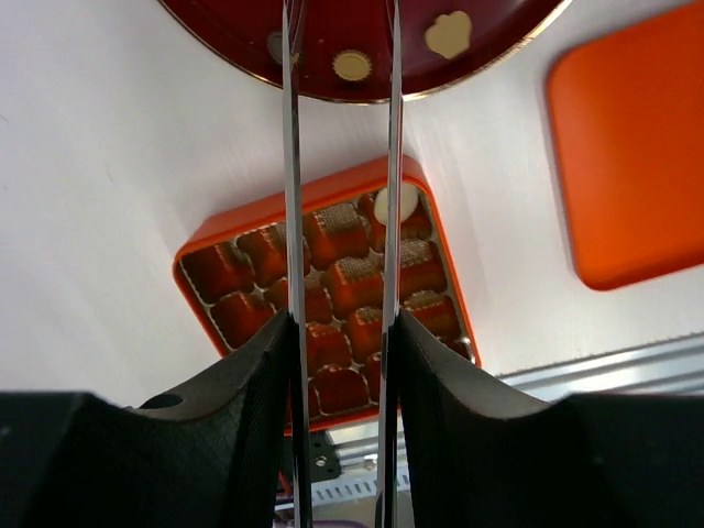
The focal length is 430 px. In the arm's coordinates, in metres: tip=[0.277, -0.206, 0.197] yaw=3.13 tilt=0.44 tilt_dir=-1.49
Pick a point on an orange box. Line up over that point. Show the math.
Orange box: pixel (345, 186)
Where the gripper would land: (356, 192)
Error right in the image ≈ -0.006 m
Error up in the image ≈ 0.009 m
Image right, in the arm's axes = (cos(yaw), sin(yaw)) = (cos(3.13), sin(3.13)) = (-1.000, 0.012)
Image up, in the arm's axes = (-sin(yaw), cos(yaw)) = (-0.012, -1.000)
Move = error right * image right + error up * image up = -0.006 * (-1.000, 0.012) + 0.009 * (-0.012, -1.000) = (0.006, -0.009) m
New position = tip + move = (0.277, -0.206) + (0.006, -0.009) = (0.283, -0.215) m
Distance to move = sqrt(0.006^2 + (-0.009)^2) = 0.011 m
Already lined up (within 0.02 m)? 0.011 < 0.02, so yes
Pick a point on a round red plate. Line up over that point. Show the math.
Round red plate: pixel (240, 30)
Where the gripper would land: (356, 192)
Error right in the image ≈ -0.074 m
Error up in the image ≈ 0.099 m
Image right, in the arm's axes = (cos(yaw), sin(yaw)) = (cos(3.13), sin(3.13)) = (-1.000, 0.012)
Image up, in the arm's axes = (-sin(yaw), cos(yaw)) = (-0.012, -1.000)
Move = error right * image right + error up * image up = -0.074 * (-1.000, 0.012) + 0.099 * (-0.012, -1.000) = (0.073, -0.100) m
New position = tip + move = (0.277, -0.206) + (0.073, -0.100) = (0.350, -0.306) m
Distance to move = sqrt(0.073^2 + (-0.100)^2) = 0.124 m
Already lined up (within 0.02 m)? 0.124 >= 0.02, so no
